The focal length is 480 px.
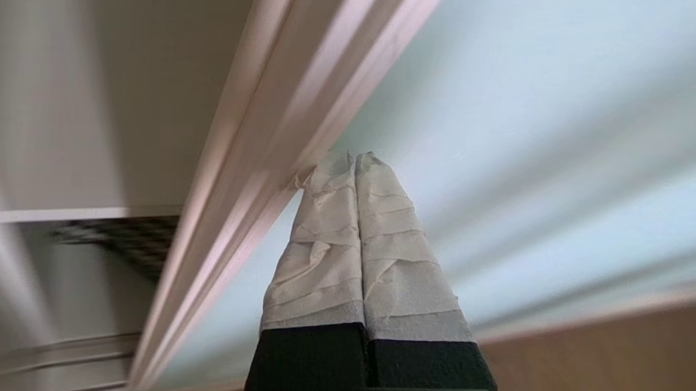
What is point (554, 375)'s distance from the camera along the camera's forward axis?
1.161 meters

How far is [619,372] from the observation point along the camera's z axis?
1258 mm

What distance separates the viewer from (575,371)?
3.912 ft

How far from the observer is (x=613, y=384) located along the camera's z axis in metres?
1.227

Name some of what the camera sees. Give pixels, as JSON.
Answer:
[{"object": "houndstooth cushion", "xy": [131, 240]}, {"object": "shelf", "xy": [79, 212]}]

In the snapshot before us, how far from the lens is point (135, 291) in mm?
793
